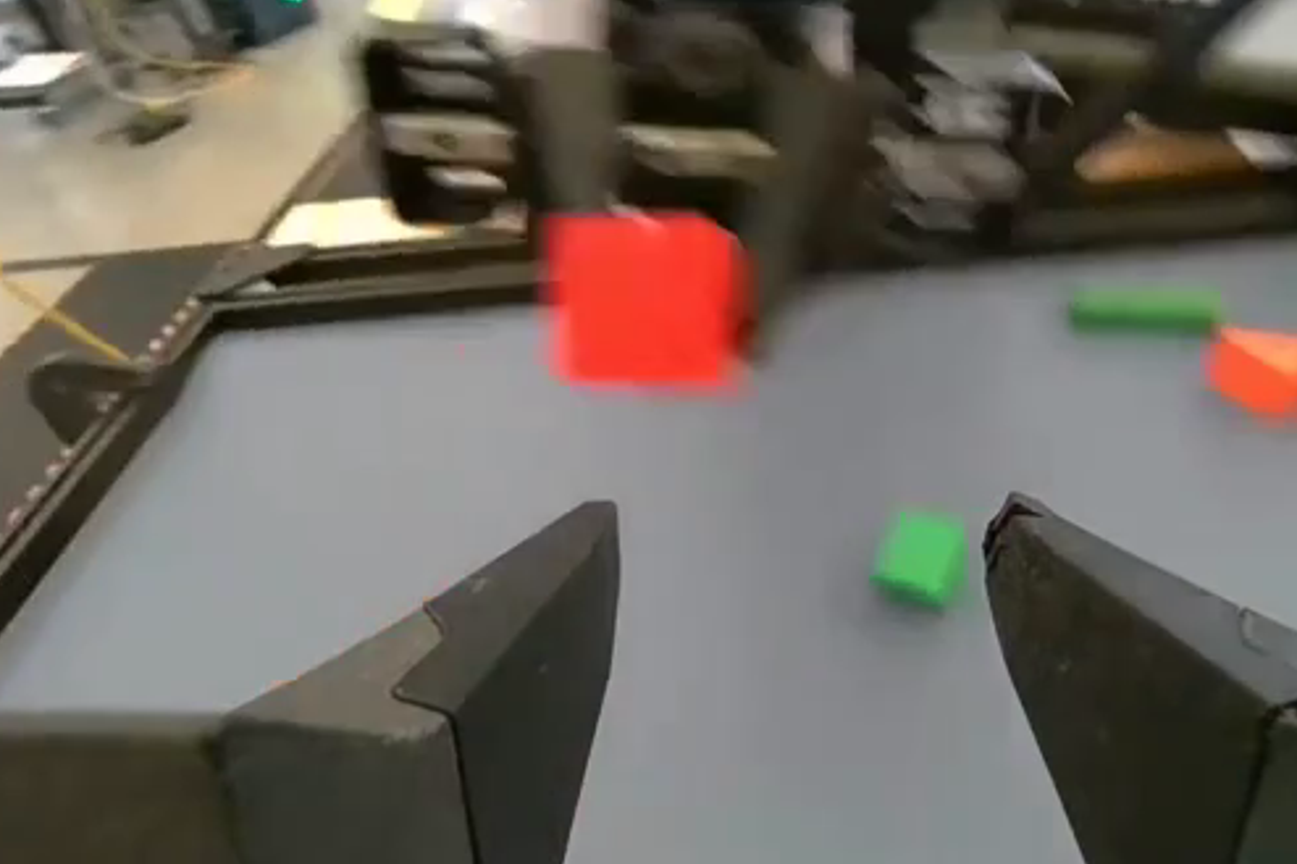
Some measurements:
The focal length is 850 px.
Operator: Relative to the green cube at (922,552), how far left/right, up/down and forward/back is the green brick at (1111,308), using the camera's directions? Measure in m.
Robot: 0.135 m right; 0.114 m up; 0.123 m forward
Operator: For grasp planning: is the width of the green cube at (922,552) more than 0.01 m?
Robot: yes
